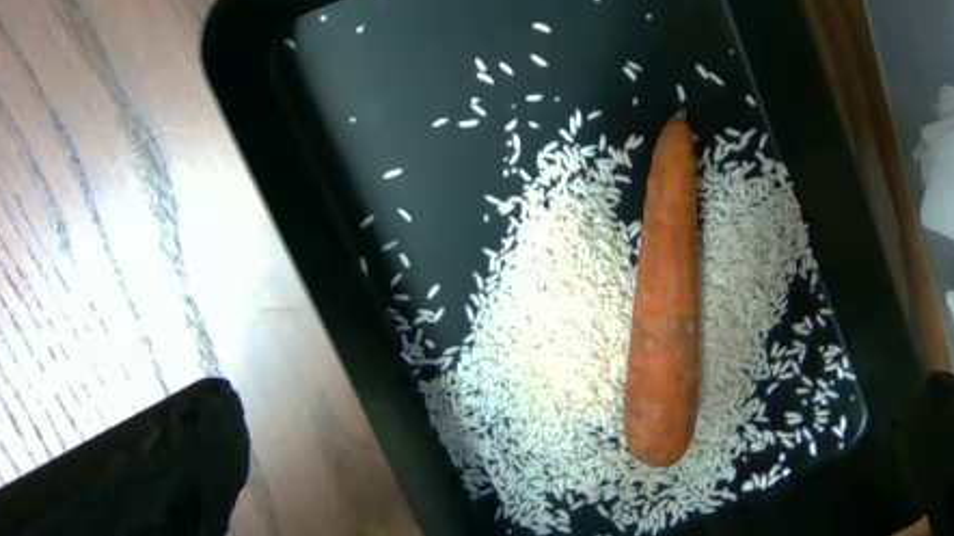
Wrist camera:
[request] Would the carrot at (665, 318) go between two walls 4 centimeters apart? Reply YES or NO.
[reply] YES
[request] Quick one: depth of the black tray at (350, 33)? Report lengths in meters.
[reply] roughly 0.253 meters
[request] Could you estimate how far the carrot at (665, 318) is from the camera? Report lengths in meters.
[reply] roughly 0.256 meters
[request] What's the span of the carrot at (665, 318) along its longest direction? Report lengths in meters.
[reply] roughly 0.129 meters
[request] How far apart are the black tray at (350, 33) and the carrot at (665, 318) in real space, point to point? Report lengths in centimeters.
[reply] roughly 15.4 centimeters
